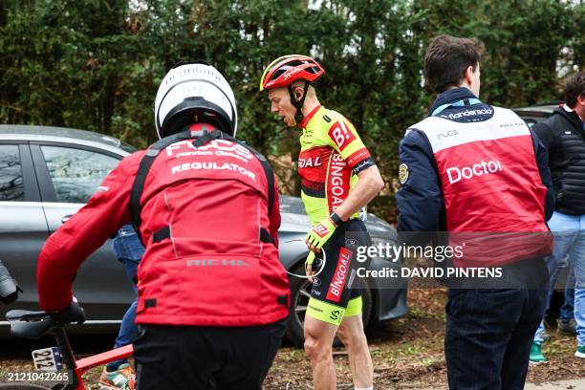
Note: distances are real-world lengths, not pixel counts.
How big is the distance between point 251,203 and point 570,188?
4093mm

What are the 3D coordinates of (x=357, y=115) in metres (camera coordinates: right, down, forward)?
(0.71, -0.86, 9.09)

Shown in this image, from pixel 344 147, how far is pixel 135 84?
171 inches

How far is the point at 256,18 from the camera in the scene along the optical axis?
831 cm

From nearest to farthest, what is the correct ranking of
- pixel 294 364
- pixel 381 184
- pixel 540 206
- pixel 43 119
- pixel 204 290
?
pixel 204 290, pixel 540 206, pixel 381 184, pixel 294 364, pixel 43 119

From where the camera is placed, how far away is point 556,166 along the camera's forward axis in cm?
612

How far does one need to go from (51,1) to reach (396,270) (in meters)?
4.03

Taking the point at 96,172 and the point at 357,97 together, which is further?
the point at 357,97

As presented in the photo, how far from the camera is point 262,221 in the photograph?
101 inches

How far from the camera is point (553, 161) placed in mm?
6129

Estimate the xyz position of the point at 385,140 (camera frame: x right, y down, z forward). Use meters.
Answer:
(1.02, -0.59, 9.23)

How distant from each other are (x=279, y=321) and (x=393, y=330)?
4.79 m

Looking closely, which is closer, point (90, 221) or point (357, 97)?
point (90, 221)

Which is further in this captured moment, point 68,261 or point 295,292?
point 295,292

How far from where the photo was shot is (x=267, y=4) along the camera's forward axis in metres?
8.20

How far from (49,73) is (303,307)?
349 centimetres

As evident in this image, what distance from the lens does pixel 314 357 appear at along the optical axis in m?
4.52

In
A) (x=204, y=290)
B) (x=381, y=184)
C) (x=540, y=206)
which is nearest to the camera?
(x=204, y=290)

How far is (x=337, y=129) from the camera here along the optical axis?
4.42m

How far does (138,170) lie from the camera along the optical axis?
2.53 meters

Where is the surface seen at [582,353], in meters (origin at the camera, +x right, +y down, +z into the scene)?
(2.13, 1.16, 6.17)

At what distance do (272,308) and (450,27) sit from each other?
7.14m

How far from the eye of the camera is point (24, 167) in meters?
5.93
